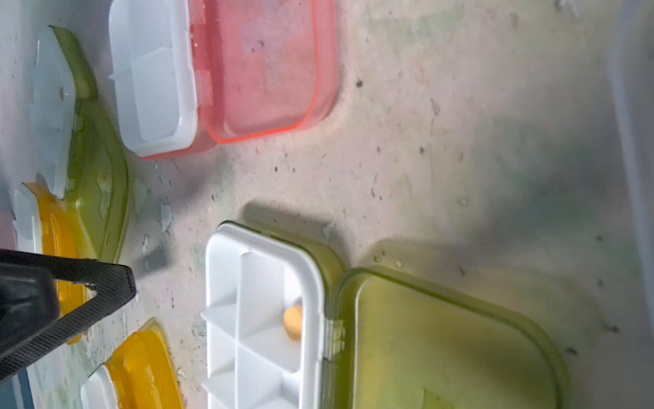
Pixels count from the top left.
distance the point at (357,139) to the point at (115,204) (centimetres)	21.0
the point at (574,348) camera range (centimetres)	8.4
distance camera to the point at (115,204) (centimetres)	28.8
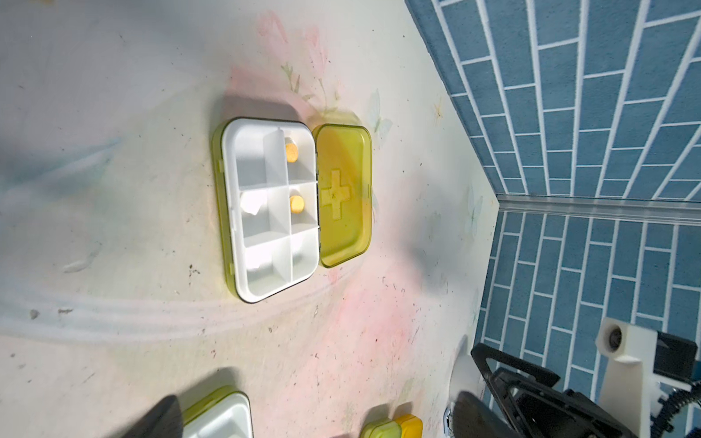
distance the point at (200,4) to the yellow-green lid at pixel (354,197) (centimetres)	16.5
the yellow-green lid at pixel (354,197) camera range (centimetres)	26.3
distance camera to the point at (607,213) (centimetres)	70.1
